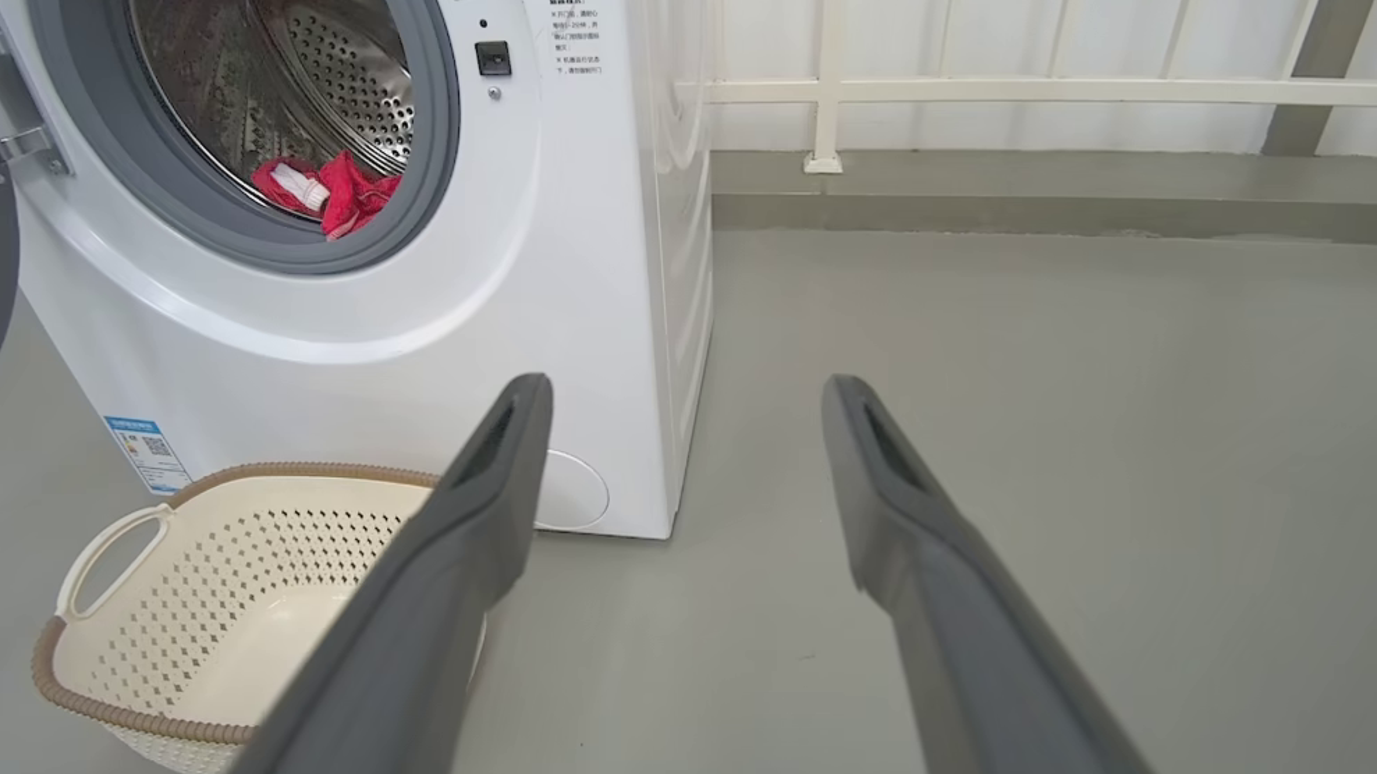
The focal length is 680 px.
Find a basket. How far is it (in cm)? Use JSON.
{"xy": [173, 661], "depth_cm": 59.2}
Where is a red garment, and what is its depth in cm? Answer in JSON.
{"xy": [359, 195], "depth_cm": 63.0}
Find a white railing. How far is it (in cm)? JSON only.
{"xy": [940, 91], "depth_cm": 130.3}
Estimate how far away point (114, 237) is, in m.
0.604
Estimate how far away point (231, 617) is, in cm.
64.7
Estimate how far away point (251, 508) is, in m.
0.643
